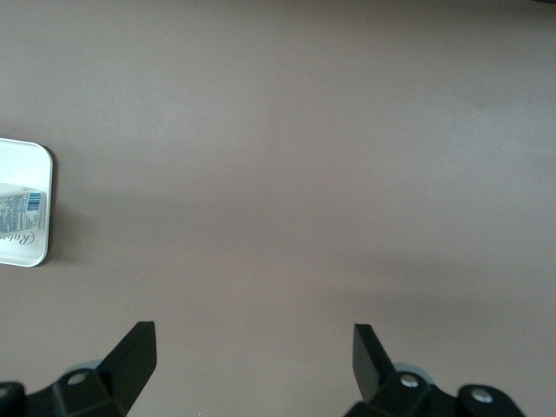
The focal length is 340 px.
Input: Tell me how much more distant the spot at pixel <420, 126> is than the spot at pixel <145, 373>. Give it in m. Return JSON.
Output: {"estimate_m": 0.429}
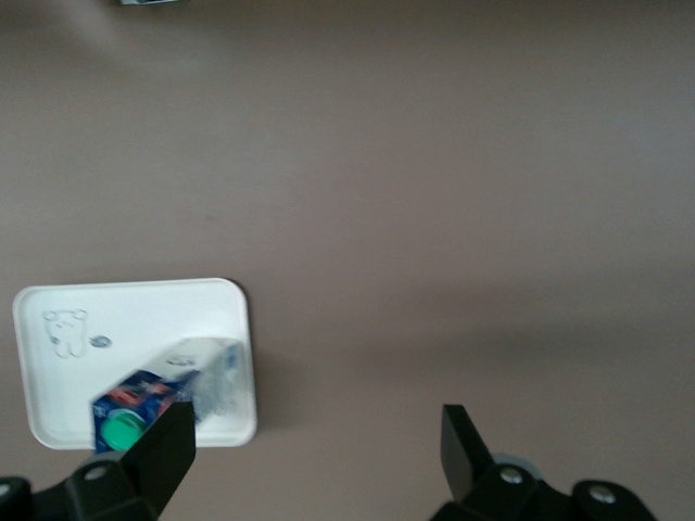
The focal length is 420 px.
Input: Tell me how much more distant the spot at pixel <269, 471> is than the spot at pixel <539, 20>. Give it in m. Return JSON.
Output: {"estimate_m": 0.079}
